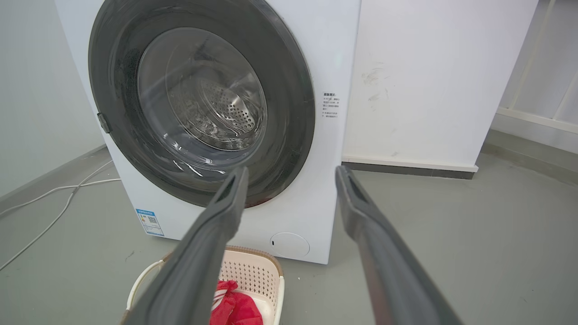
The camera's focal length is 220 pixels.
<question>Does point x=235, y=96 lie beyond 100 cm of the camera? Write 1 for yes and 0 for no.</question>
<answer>0</answer>
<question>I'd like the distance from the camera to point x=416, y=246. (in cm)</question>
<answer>73.4 cm.</answer>
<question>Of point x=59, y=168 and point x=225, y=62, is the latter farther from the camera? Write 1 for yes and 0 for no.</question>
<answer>0</answer>
